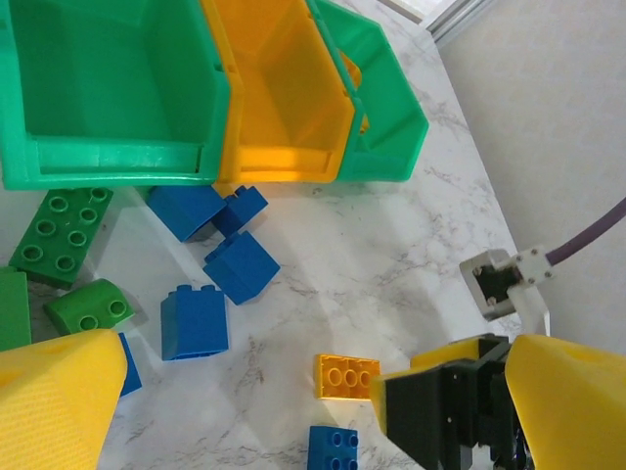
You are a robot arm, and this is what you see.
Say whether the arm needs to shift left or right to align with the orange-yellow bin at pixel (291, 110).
Left
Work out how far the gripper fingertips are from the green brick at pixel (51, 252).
185 mm
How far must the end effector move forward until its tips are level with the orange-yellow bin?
315 mm
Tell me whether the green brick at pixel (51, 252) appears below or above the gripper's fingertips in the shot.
Above
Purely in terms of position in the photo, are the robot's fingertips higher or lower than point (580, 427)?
Higher
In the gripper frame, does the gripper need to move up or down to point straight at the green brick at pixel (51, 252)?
Down
